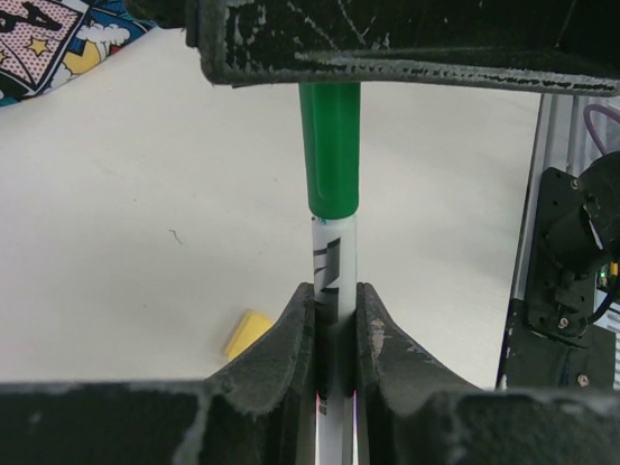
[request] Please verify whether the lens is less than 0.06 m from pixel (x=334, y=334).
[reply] no
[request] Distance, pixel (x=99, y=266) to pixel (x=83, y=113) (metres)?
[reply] 0.151 m
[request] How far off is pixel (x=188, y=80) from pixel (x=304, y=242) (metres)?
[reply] 0.205 m
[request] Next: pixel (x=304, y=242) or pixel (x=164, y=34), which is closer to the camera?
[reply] pixel (x=304, y=242)
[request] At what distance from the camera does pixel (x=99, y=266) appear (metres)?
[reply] 0.397 m
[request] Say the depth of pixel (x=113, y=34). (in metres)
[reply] 0.479 m
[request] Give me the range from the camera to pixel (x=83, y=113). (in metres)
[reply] 0.453 m
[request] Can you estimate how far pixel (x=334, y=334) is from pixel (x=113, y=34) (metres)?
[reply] 0.470 m
